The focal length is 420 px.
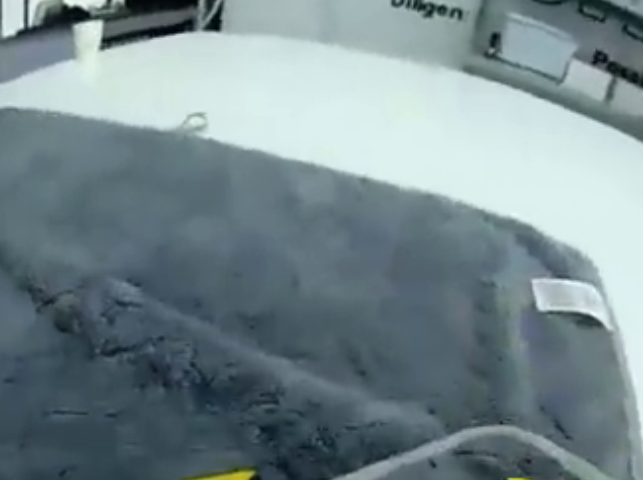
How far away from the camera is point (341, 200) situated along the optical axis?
0.270 metres

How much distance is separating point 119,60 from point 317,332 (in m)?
0.787

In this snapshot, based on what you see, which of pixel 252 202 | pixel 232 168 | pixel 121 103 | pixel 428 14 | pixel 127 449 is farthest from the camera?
pixel 428 14

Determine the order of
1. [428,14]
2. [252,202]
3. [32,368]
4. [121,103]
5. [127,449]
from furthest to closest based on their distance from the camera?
[428,14] → [121,103] → [252,202] → [32,368] → [127,449]

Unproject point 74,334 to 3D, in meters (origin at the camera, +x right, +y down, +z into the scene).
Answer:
(-0.109, 0.037, 0.156)

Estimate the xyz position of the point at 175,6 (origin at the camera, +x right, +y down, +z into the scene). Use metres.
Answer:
(-1.070, -1.682, 2.528)

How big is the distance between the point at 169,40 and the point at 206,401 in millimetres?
1055

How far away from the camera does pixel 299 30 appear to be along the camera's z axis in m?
2.583

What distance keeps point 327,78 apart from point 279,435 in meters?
0.576

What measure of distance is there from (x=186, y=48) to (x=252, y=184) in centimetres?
70.6

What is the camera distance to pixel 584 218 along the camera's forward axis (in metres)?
0.316

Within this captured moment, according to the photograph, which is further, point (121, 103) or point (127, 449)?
point (121, 103)

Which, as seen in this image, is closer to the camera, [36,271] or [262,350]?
[262,350]

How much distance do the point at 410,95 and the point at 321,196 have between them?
38.7 centimetres

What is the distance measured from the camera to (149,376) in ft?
0.466

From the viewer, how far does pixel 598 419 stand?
0.455 ft

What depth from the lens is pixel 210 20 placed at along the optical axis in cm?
256.5

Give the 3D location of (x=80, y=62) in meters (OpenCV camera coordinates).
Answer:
(-0.520, -0.393, 0.731)

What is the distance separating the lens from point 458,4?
222.3cm

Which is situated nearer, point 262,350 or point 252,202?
point 262,350

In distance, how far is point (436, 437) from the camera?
132 millimetres

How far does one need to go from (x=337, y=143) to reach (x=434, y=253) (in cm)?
17.5

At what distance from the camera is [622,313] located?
0.208 m
